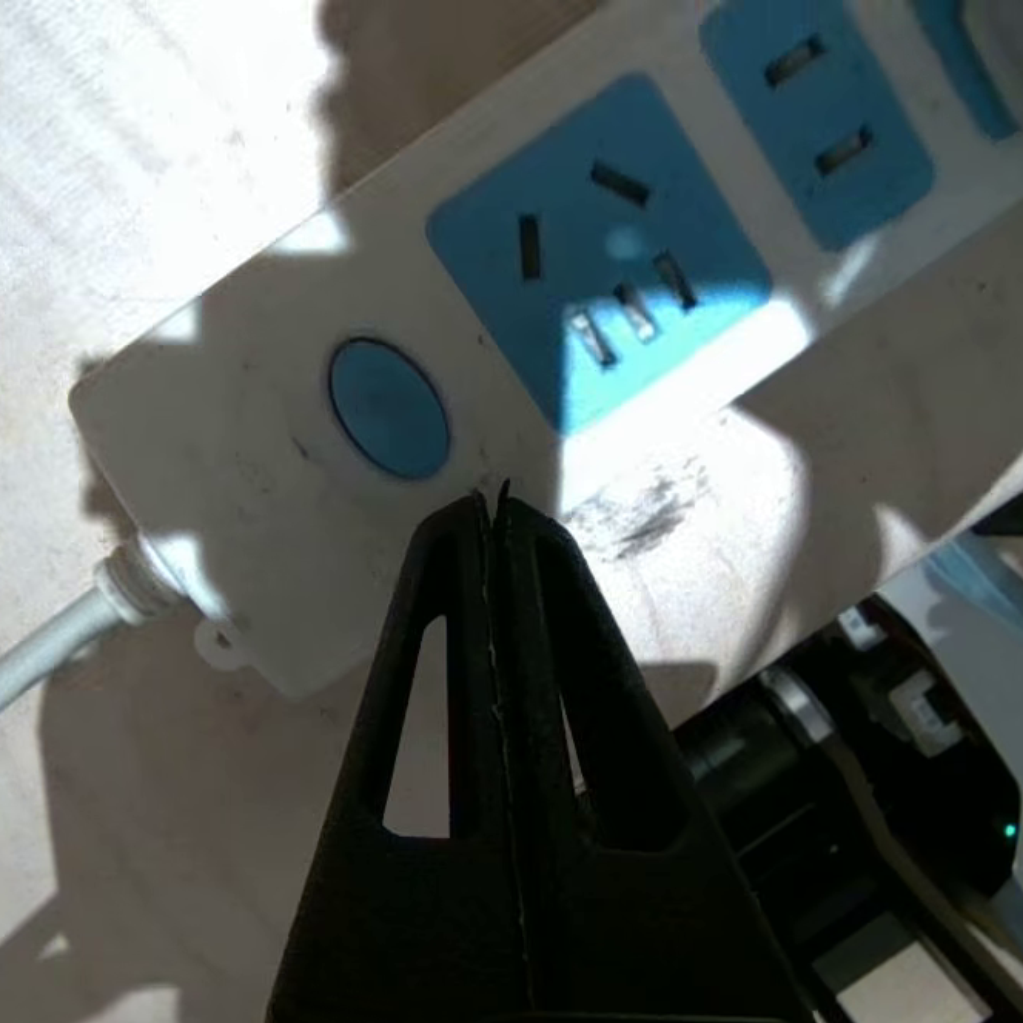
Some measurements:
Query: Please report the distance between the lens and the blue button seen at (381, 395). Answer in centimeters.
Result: About 15.3 cm
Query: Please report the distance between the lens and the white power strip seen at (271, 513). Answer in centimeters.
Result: About 15.5 cm
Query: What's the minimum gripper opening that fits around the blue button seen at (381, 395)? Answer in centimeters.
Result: About 1.4 cm
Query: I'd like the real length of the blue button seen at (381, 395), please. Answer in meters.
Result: About 0.024 m
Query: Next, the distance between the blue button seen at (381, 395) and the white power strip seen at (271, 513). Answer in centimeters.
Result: About 2.5 cm
